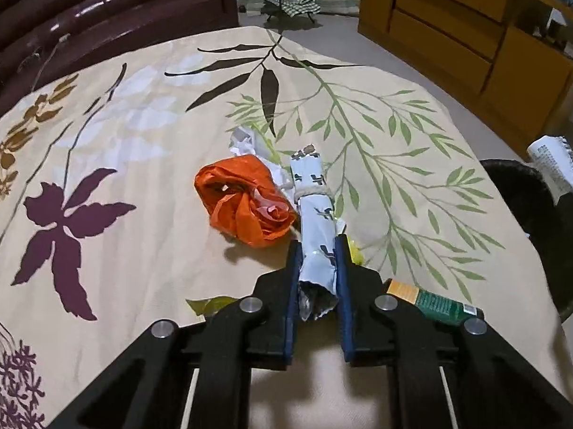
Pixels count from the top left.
Operator: What's the distance from my viewpoint to the orange wrapper @ 238,192 in centimeters? Leave out the unit.
Robot: 13.7
Operator: Please tell me the depth of the bedspread @ 75,235 as seen from the camera. I need it in centimeters. Leave out the unit.
Robot: 14.5
Operator: Does the orange wrapper @ 238,192 have a width larger than 10 centimeters? Reply YES or NO.
Robot: NO
